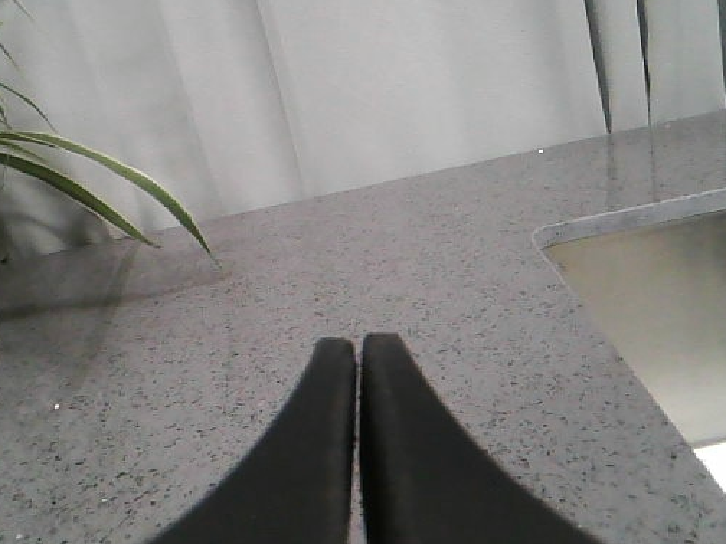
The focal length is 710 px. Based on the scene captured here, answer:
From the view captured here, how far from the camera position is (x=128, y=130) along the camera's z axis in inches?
24.58

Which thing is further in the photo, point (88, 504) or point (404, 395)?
point (88, 504)

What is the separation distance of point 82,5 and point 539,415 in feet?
1.64

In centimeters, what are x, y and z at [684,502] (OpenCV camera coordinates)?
(11.0, 7.9, 25.4)

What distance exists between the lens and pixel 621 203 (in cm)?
49.9

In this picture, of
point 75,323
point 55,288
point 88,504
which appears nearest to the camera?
point 88,504

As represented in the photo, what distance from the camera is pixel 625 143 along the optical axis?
2.007 feet

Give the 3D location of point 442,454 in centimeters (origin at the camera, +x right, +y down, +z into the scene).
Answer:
(0.9, 2.1, 8.4)

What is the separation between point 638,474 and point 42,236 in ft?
1.85

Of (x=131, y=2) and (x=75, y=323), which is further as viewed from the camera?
(x=131, y=2)

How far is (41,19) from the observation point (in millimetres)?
584

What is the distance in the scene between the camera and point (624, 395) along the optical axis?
312 mm

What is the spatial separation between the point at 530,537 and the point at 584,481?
22.2cm

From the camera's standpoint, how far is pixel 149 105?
61.5cm

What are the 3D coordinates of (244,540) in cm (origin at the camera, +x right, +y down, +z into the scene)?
(-1.1, 2.4, 6.6)

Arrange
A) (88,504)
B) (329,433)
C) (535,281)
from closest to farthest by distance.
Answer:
(329,433), (88,504), (535,281)

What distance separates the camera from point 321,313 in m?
0.44

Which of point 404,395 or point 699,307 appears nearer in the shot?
point 404,395

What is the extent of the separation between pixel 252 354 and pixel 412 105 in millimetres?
310

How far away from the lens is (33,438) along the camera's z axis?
1.227 feet

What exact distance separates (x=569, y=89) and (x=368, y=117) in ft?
0.59

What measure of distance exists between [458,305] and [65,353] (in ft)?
0.83

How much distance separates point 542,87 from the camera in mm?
624
